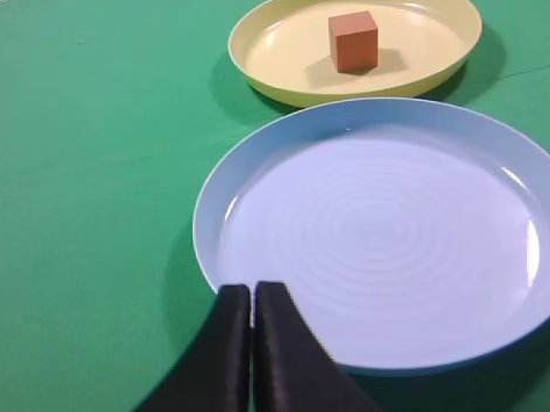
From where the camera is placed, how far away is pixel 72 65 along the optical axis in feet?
1.71

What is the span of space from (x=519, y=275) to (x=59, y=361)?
23.1cm

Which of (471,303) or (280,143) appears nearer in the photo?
(471,303)

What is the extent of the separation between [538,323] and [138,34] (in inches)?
17.58

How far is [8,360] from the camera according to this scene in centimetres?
29.0

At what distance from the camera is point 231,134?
41.5cm

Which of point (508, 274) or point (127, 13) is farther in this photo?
point (127, 13)

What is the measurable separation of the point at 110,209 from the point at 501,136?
24.3 centimetres

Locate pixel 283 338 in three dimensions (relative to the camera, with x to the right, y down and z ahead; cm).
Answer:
(0.1, 2.1, 9.4)

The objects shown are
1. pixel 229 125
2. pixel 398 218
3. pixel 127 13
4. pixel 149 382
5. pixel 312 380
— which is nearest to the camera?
pixel 312 380

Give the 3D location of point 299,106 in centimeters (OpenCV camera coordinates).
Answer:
(1.8, -7.3, 41.4)

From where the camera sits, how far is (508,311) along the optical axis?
0.28 meters

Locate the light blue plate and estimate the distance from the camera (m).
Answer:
(522, 298), 0.280 m

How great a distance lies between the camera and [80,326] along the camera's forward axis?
0.985 feet

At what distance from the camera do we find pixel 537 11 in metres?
0.49

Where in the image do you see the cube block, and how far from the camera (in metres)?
[353,41], 0.436 metres

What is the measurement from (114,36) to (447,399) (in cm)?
45.6

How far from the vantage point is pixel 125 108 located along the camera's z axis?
45.5 centimetres

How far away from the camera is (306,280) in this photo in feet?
0.99
